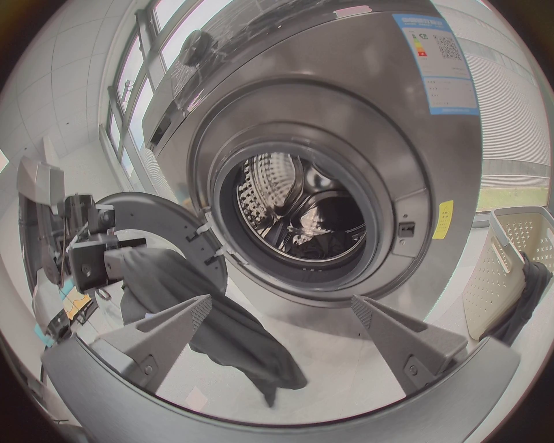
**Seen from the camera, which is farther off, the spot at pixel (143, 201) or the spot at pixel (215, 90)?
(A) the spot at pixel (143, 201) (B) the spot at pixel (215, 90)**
A

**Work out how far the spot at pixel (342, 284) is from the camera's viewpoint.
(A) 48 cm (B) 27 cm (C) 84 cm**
B

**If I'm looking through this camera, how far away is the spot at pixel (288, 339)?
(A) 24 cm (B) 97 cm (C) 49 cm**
C

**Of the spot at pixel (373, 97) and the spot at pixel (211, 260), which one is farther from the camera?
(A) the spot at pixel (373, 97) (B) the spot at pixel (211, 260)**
B

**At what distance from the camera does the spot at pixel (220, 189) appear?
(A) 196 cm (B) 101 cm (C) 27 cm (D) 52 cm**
C

